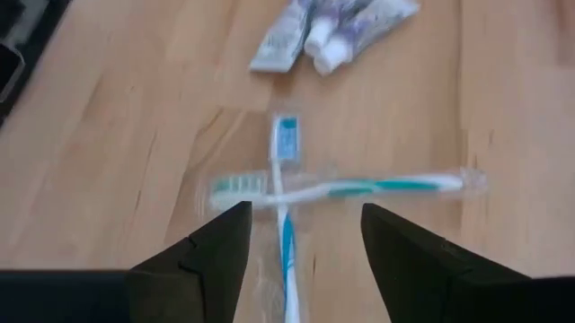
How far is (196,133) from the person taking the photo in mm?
211

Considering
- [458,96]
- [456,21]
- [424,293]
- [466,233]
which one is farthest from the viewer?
[456,21]

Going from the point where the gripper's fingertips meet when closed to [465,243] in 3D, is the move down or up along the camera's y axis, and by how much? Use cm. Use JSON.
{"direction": "down", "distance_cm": 3.2}

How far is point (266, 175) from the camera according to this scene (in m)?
0.193

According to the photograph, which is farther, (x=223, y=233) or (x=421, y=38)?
(x=421, y=38)

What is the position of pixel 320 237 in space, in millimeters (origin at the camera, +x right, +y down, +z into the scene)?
(22, 47, 184)

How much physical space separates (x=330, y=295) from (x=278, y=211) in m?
0.059

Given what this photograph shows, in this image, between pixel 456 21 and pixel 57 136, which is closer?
pixel 57 136

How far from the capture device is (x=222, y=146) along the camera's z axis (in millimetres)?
207

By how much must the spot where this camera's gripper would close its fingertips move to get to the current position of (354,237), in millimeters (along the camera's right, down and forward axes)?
(33, 28, 75)

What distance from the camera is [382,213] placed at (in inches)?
3.73

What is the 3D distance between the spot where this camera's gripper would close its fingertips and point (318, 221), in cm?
8.2

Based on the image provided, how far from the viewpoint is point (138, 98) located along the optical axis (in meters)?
0.222

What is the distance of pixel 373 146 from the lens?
0.203 m

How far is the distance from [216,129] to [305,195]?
8.2cm

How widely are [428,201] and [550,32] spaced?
0.178 meters

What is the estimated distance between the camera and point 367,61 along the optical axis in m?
0.225

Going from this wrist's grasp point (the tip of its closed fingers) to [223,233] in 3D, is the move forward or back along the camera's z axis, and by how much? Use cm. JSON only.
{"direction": "back", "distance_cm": 3.3}

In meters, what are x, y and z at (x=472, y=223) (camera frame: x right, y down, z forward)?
(0.119, 0.039, 0.184)

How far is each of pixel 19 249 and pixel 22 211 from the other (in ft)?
0.085

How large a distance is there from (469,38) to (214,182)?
228 millimetres

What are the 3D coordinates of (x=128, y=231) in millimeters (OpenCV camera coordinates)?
(-103, 45, 190)

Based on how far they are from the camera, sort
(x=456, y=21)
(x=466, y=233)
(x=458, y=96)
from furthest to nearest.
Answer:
1. (x=456, y=21)
2. (x=458, y=96)
3. (x=466, y=233)

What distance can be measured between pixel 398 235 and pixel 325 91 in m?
0.156

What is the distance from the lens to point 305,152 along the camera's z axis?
0.203 meters

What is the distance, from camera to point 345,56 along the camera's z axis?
204mm
